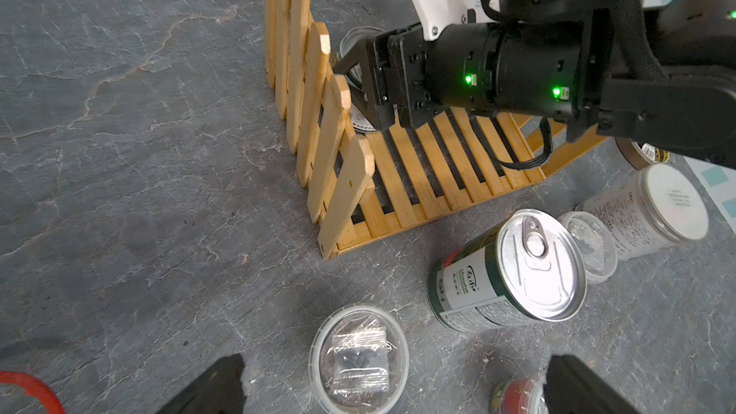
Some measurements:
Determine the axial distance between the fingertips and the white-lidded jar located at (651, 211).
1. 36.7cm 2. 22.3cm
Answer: 2
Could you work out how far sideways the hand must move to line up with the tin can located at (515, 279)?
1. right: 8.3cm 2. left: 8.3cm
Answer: 1
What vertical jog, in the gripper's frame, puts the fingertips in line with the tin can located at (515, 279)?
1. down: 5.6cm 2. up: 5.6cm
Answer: 1
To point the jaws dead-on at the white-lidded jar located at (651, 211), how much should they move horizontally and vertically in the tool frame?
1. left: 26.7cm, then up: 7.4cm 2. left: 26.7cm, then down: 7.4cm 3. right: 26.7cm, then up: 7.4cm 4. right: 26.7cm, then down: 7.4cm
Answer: 4
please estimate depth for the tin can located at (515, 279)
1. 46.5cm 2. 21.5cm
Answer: 2
